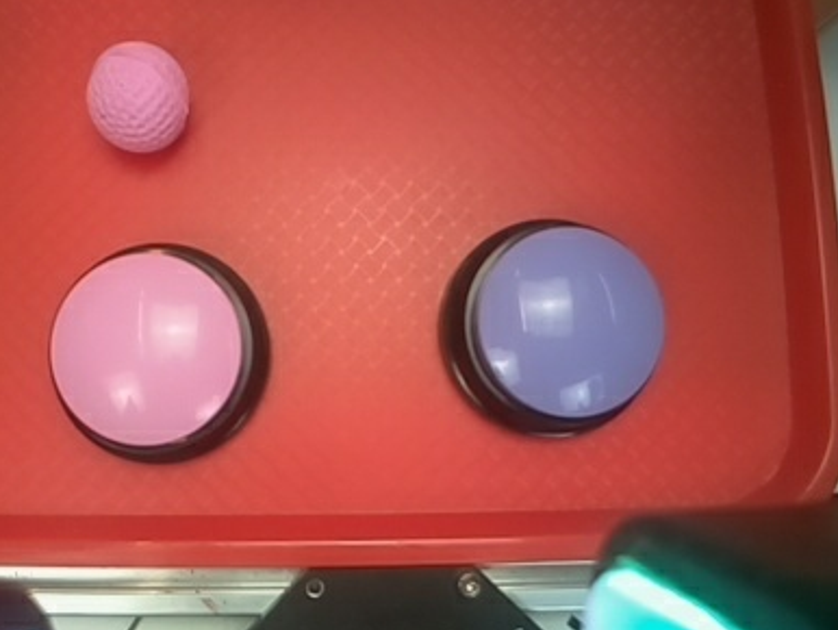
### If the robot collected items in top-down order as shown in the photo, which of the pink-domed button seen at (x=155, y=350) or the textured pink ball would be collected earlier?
the textured pink ball

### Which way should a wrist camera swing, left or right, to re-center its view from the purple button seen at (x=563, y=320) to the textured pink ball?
left

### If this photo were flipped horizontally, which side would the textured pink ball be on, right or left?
right

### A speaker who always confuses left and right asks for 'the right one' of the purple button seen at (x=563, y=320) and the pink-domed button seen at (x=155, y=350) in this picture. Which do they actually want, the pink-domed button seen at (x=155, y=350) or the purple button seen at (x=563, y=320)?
the pink-domed button

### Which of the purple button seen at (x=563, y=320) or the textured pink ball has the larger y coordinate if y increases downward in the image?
the purple button

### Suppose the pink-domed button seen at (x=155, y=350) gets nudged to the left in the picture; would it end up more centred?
no

